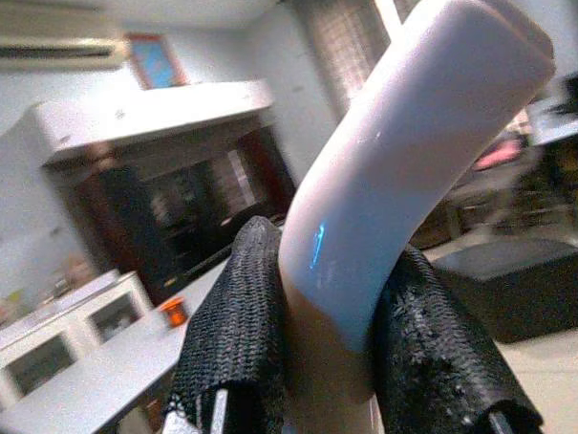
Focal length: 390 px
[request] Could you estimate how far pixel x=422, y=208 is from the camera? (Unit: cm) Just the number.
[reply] 6.6
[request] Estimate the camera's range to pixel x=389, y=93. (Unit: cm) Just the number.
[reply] 6.5
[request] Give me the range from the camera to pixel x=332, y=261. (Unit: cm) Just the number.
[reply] 6.6
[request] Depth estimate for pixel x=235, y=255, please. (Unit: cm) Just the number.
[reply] 7.6
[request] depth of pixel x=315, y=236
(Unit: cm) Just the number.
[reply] 6.7
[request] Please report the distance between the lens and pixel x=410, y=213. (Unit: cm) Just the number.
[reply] 6.6
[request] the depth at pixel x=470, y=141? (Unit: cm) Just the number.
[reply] 6.5
